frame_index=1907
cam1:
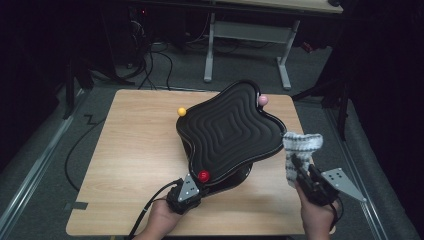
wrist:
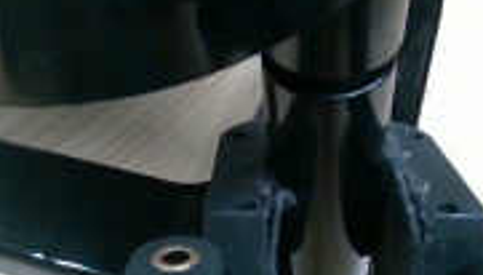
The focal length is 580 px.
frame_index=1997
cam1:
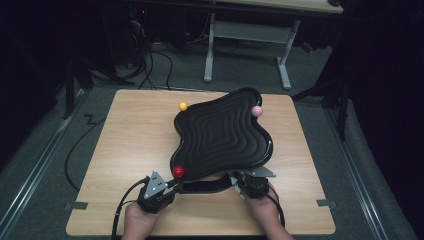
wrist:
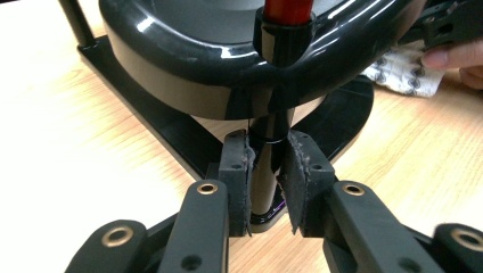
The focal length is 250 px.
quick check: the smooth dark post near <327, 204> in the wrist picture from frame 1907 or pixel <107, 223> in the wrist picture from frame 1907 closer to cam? the smooth dark post near <327, 204> in the wrist picture from frame 1907
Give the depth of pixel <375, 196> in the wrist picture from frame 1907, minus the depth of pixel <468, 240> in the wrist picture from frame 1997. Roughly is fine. 3 cm
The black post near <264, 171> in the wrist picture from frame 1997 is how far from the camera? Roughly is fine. 10 cm
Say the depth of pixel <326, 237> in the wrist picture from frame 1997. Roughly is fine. 7 cm
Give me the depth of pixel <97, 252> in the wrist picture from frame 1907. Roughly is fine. 11 cm
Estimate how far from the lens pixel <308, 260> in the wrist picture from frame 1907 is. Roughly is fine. 9 cm
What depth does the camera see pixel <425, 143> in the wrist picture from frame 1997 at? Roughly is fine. 20 cm
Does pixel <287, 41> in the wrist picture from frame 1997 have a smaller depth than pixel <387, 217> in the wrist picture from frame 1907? yes
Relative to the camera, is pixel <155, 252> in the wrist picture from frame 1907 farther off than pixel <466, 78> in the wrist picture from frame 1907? no
